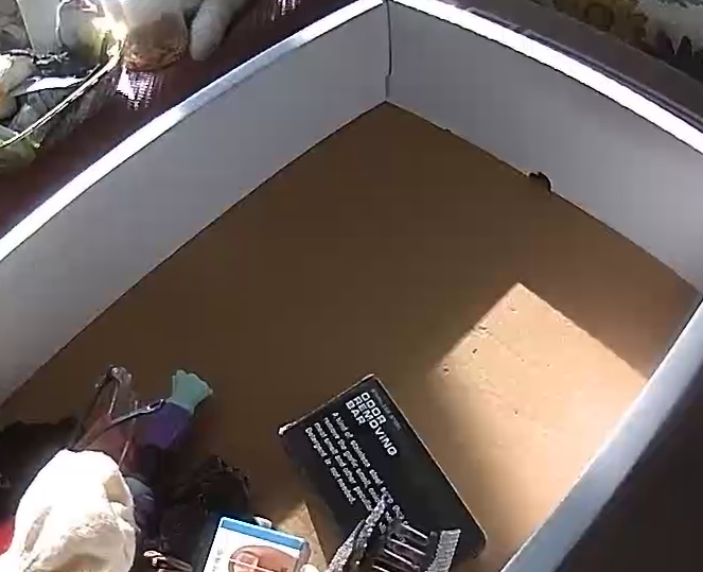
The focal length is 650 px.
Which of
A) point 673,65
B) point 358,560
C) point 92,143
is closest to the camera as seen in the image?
point 358,560

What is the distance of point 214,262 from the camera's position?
426mm

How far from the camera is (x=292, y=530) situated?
317 millimetres

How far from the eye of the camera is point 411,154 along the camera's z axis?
48.0 cm

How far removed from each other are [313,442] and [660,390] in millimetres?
165

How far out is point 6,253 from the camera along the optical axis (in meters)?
0.323

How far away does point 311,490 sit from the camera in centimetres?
30.0

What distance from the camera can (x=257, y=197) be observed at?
0.460m

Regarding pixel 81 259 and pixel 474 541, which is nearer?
pixel 474 541

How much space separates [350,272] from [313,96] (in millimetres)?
137

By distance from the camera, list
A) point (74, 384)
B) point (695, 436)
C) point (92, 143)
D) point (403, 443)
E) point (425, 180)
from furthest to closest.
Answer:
point (92, 143)
point (425, 180)
point (74, 384)
point (695, 436)
point (403, 443)

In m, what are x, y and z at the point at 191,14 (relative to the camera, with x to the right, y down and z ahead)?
(-0.183, -0.346, 0.744)

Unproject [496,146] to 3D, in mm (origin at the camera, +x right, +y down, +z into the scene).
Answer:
(106, -106, 471)

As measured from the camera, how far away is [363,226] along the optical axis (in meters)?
0.438

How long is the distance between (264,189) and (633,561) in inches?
13.34

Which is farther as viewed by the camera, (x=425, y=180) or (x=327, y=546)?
(x=425, y=180)

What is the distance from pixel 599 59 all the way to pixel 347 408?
44.8 cm

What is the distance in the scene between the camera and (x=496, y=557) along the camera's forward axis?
0.304 meters

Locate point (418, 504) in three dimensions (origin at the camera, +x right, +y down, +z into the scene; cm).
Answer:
(3.2, 9.9, 28.8)

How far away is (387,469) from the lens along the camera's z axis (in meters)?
0.299

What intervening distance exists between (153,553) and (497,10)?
0.598m

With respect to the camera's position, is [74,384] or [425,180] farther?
[425,180]

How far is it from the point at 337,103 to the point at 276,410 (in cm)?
24.2
